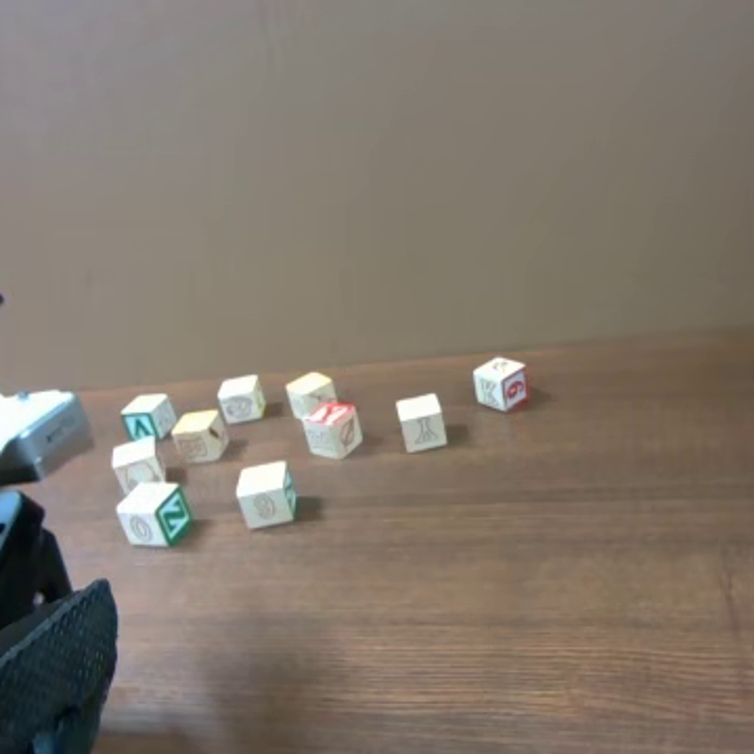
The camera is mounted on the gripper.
Measure the sideways offset of the red cube at pixel (334, 426) from the jaws. [centimetres] Answer in JSON. Use signs: + is right.
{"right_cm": -8.2}
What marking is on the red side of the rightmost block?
A number 6 or 9
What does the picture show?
Several wooden letter and number blocks are scattered on a brown wood-grain table in front of a plain wall, with part of a gripper at the left.
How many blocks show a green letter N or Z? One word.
One
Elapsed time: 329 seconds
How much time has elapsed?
329 seconds have elapsed.
